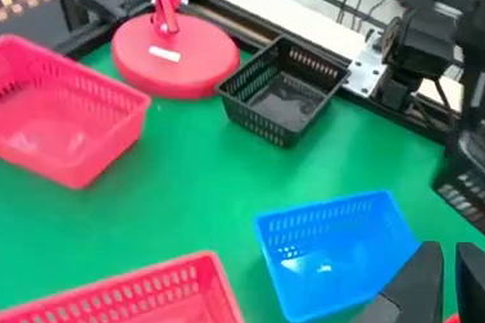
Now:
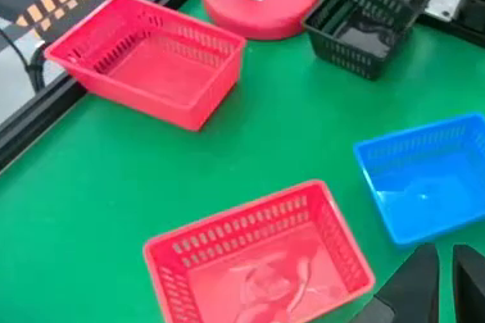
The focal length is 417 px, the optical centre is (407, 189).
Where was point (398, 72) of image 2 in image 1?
[312, 142]
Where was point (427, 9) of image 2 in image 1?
[347, 84]
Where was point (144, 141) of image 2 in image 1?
[10, 198]
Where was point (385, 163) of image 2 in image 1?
[287, 235]
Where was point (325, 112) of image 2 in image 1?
[230, 177]
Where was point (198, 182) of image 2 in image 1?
[71, 247]
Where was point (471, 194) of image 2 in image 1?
[374, 269]
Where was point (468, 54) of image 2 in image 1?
[383, 130]
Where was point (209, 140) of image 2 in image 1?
[94, 200]
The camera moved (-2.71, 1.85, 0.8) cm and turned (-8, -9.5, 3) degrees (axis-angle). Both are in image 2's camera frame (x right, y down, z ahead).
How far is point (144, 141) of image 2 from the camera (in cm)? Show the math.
Match in image 1: (10, 198)
Lens distortion: too large to triangulate
Depth by eye: about 42.8 cm
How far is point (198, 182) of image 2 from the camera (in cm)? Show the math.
Match in image 1: (71, 247)
Lens distortion: too large to triangulate
Depth by eye: about 41.7 cm
